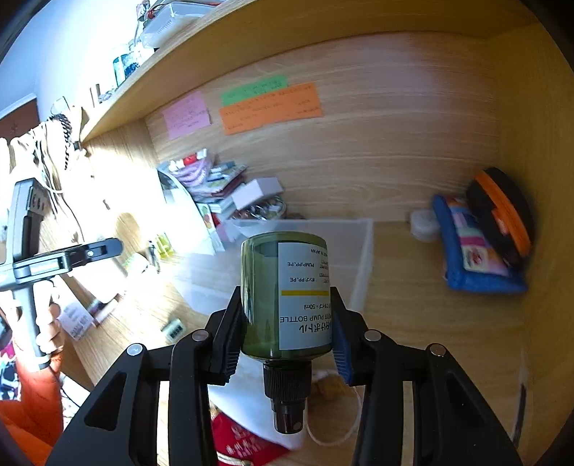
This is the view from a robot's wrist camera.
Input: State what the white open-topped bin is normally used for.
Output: holding or storing items
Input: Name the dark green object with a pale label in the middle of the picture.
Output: a pump bottle
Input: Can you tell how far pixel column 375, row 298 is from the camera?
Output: 27.3 cm
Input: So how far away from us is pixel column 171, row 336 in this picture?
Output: 26.9 cm
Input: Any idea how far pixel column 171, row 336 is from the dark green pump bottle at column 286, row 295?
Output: 27.7 cm
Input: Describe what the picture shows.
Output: A black gripper holds a dark green bottle upside down in front of a white bin on a wooden surface, with assorted clutter around and part of a robot arm at the left.
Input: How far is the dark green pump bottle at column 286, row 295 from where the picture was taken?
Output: 8.7 cm
